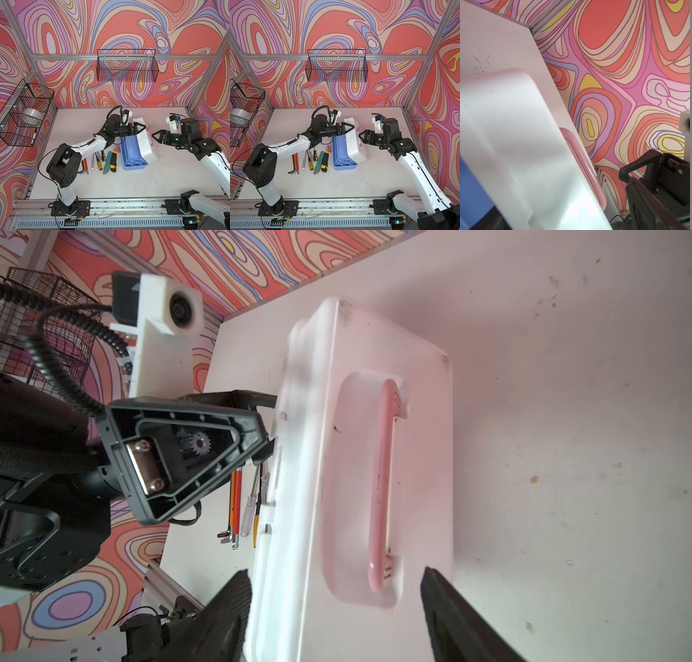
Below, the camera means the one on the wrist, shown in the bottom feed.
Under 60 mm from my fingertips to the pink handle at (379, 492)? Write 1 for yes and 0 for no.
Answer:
0
